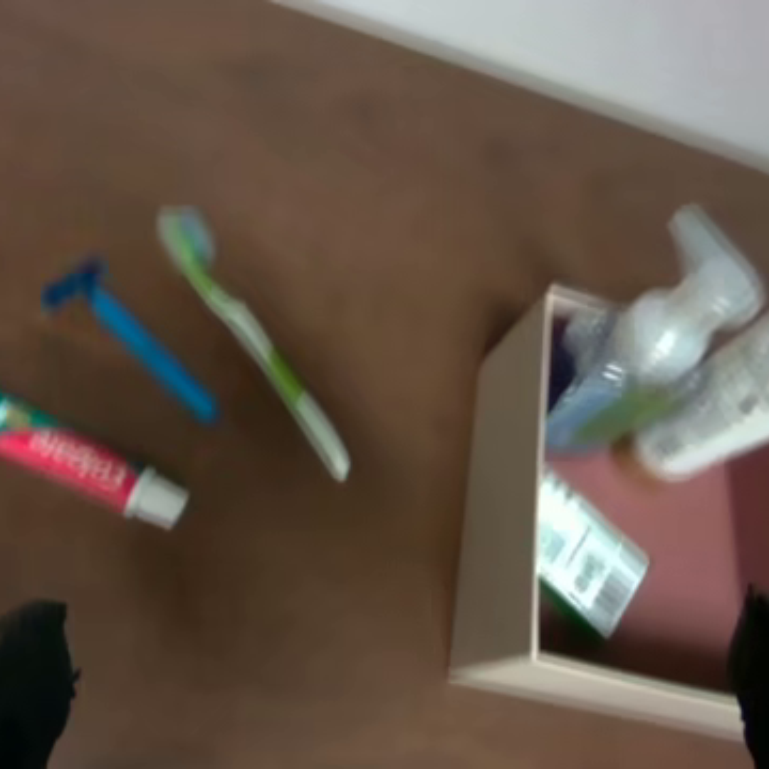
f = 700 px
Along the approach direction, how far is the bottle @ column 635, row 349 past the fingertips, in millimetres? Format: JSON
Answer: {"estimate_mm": 239}
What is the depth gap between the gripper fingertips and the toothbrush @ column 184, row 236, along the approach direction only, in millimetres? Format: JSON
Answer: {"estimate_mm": 334}
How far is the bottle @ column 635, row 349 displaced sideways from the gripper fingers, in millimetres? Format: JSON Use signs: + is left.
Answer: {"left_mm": -120}
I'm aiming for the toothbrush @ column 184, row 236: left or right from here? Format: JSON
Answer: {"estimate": "left"}
